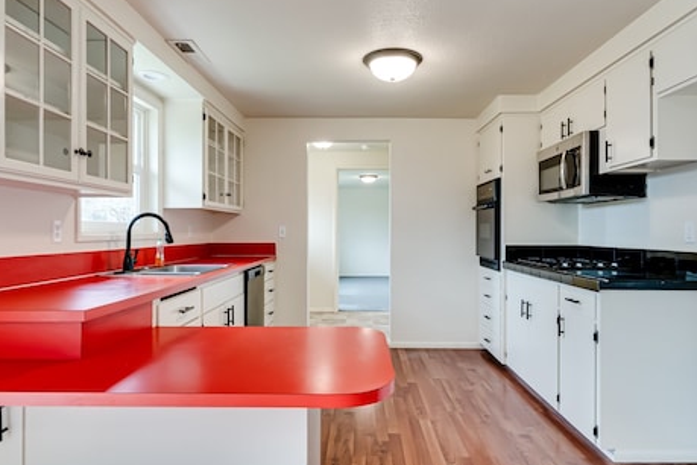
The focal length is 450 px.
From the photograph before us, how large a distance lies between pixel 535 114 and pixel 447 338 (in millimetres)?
2297

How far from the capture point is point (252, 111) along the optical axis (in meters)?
4.50

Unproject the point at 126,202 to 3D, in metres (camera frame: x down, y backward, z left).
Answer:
(-0.20, -3.09, 1.50)

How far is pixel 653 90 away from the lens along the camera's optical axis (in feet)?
7.81

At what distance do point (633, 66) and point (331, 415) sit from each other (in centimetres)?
281

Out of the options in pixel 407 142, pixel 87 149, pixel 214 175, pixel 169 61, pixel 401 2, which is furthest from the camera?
pixel 407 142

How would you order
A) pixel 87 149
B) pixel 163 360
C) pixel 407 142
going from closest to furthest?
pixel 163 360, pixel 87 149, pixel 407 142

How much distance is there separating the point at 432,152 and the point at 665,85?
2.49 metres

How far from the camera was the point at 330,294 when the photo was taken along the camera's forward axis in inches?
263

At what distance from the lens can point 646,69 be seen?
2.44m

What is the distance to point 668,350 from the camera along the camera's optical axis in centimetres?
231

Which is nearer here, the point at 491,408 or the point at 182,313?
the point at 182,313

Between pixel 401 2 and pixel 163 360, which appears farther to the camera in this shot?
pixel 401 2

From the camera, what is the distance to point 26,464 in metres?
1.25

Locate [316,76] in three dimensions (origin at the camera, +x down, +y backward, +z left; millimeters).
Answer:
(-1196, -3455, 241)

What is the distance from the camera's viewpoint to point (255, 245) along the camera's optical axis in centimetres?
472

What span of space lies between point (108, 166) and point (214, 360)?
132 cm

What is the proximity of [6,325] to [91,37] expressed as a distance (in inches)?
52.4

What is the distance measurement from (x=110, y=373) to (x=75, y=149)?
1.08 metres

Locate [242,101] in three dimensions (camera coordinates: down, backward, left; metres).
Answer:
(-1.20, -4.13, 0.97)

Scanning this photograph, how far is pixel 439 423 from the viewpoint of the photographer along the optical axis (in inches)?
111

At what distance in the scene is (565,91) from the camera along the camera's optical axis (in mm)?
3383

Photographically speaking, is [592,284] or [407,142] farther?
[407,142]
